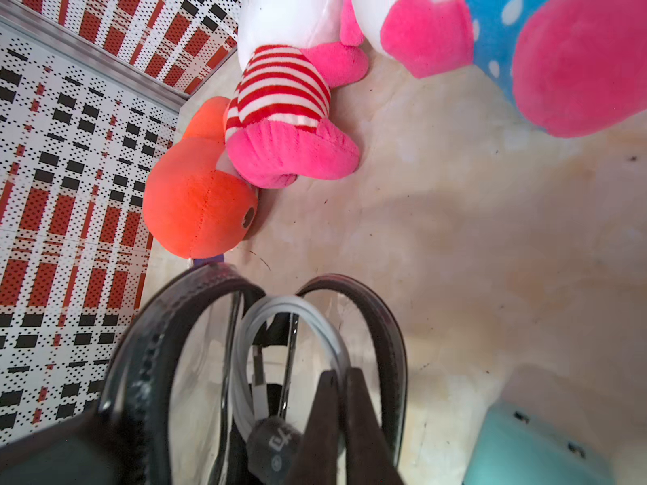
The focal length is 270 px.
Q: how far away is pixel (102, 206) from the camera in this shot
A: 56.5 centimeters
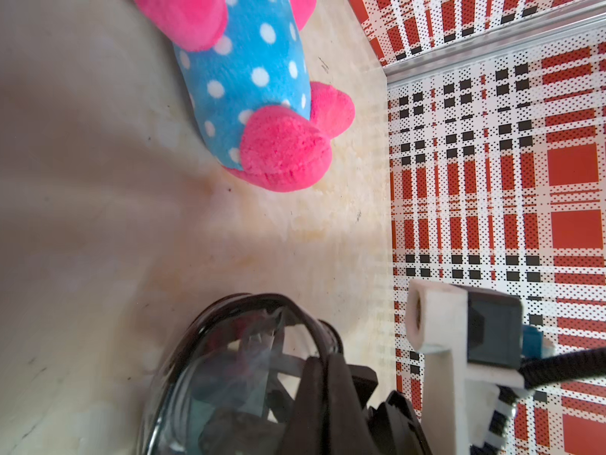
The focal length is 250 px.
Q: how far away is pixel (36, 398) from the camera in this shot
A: 10.3 centimeters
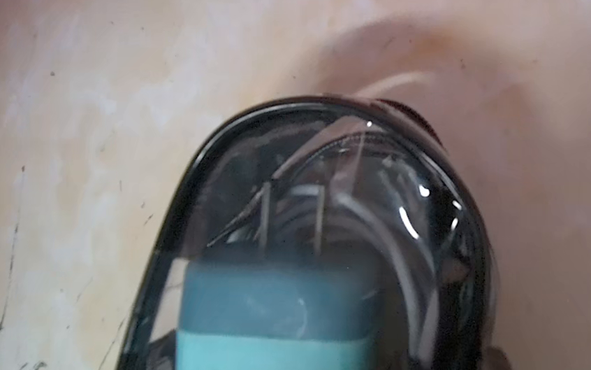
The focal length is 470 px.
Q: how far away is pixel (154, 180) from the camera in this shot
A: 17.8 centimeters
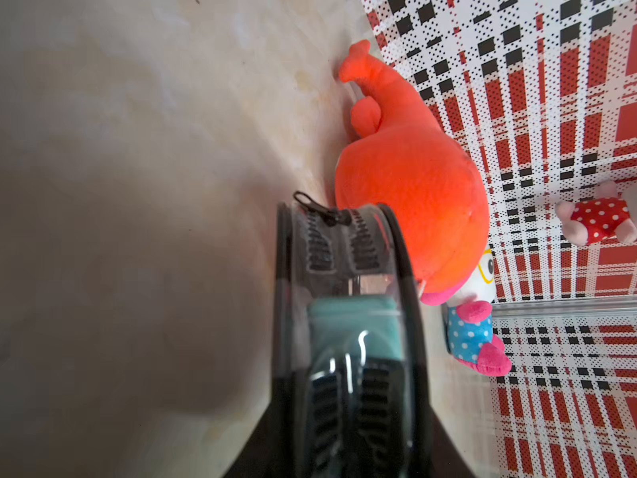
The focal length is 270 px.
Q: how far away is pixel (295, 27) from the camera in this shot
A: 20.0 centimeters
